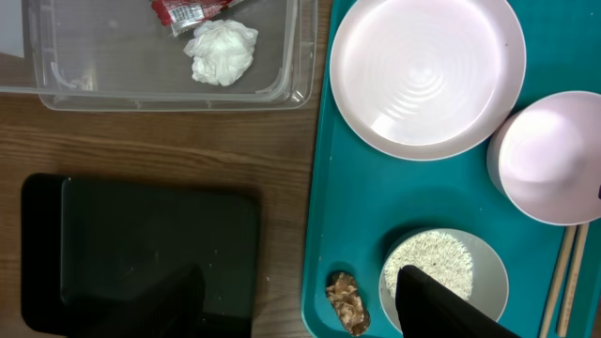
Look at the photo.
- 50 cm forward along the gripper axis — would that still leave it short of the teal tray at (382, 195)? (Y/N)
- N
- Which direction and how far sideways to align the fingertips with the white tissue at (222, 46) (cm)? Round it.
- Something like 8 cm left.
- Is the white plate at (428, 60) still farther away than 10 cm along the line the tool tip is pointing? (Y/N)
- Y
- how much to nudge the hand left or right for the teal tray
I need it in cm. Round it.
- Just about 9 cm right.
- You're trying to reach the white plate at (428, 60). Move left or right?
- Looks like right.
